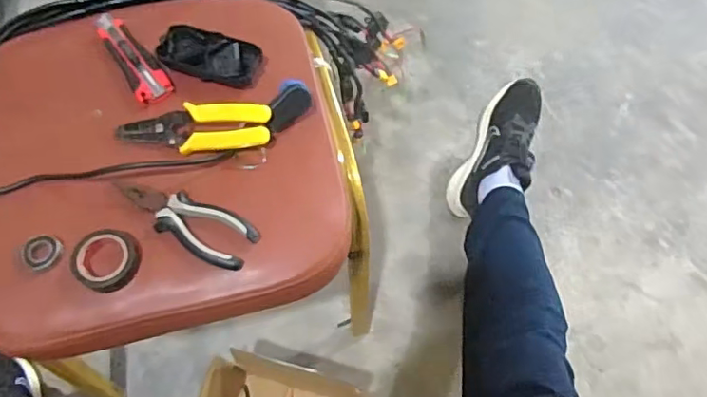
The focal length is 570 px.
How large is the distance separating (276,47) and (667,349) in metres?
0.79

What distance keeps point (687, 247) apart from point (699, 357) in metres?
0.19

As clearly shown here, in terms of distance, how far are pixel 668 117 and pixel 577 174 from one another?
0.24 meters

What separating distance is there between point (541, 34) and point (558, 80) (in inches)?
4.57

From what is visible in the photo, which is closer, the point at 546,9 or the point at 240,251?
the point at 240,251

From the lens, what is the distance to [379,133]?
3.662ft

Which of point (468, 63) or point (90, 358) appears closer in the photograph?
point (90, 358)

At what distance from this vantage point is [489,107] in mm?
973

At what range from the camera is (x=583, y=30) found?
118.7 cm

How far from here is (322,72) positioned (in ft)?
2.30

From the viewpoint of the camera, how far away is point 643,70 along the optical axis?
1150 millimetres

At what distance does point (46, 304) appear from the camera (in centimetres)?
50.3

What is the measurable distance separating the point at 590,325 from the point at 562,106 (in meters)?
0.43

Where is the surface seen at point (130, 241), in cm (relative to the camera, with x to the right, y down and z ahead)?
(-20.5, 4.0, 52.2)

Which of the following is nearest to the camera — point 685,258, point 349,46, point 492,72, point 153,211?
point 153,211

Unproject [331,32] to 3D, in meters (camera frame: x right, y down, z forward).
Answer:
(-0.030, -0.221, 0.758)

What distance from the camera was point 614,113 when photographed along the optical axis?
112.4cm

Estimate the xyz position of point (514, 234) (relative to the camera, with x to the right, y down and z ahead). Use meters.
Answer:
(0.235, 0.052, 0.829)

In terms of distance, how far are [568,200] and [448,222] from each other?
0.727 feet

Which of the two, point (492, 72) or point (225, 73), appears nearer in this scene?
point (225, 73)

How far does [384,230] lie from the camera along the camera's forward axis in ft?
3.31

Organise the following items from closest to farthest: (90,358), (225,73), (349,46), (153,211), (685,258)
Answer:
1. (153,211)
2. (225,73)
3. (349,46)
4. (90,358)
5. (685,258)

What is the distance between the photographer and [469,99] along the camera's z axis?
3.793ft
